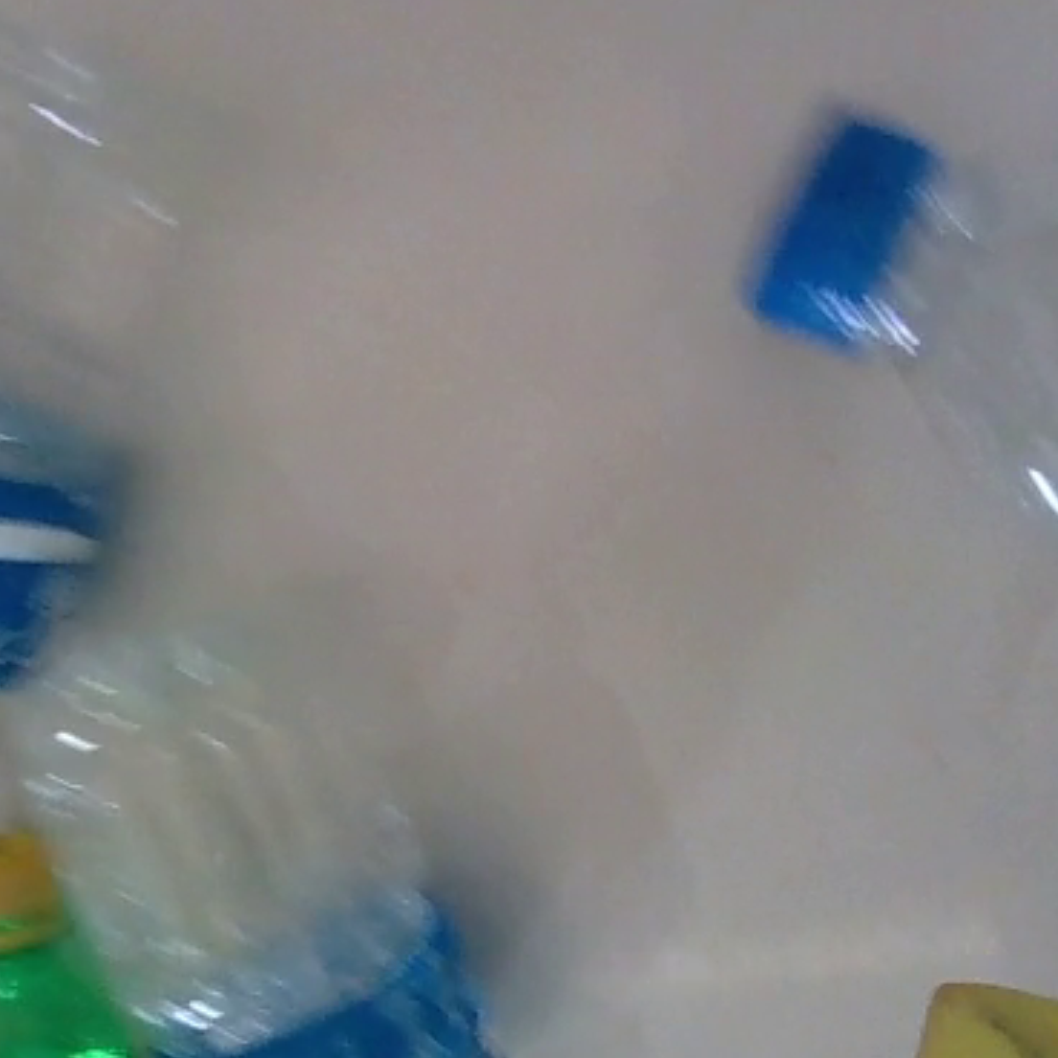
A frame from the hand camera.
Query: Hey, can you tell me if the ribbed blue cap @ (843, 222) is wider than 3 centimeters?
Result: no
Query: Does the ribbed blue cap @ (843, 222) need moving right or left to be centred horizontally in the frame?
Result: left
